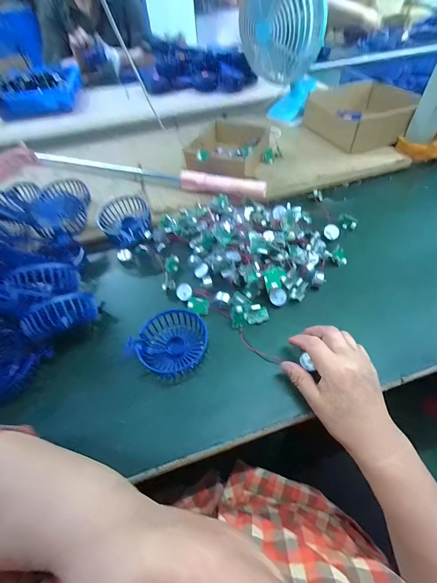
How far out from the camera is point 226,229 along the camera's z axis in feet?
1.43

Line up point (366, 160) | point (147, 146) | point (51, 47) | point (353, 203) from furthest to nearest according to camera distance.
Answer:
point (51, 47)
point (147, 146)
point (366, 160)
point (353, 203)

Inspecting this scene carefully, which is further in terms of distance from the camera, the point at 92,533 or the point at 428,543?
the point at 428,543

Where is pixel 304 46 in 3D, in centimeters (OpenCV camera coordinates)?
(17.4, -49.7, 55.2)

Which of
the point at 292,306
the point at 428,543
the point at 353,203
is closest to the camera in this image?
the point at 428,543

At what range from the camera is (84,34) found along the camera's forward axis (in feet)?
3.54

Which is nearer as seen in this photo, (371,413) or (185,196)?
(371,413)

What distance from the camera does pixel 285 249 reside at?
0.40 m

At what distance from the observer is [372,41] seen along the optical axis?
122.9 centimetres

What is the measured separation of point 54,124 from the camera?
822 millimetres

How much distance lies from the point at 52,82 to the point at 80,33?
0.37 metres

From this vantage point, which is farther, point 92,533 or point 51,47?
point 51,47

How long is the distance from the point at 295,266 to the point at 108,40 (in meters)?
1.40

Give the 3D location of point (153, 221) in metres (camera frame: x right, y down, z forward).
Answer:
(-0.121, -0.130, 0.506)

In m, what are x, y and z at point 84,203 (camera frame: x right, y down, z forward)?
(-0.255, -0.166, 0.516)

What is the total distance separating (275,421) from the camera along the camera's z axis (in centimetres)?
31.0

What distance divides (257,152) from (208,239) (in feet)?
0.92

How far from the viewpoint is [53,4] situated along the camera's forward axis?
48.00 inches

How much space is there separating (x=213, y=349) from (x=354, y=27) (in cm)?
165.3

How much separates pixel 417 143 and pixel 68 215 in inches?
27.48

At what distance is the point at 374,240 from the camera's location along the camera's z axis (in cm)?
47.1

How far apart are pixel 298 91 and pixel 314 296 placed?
1.929 ft

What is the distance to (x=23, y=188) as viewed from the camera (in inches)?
22.14
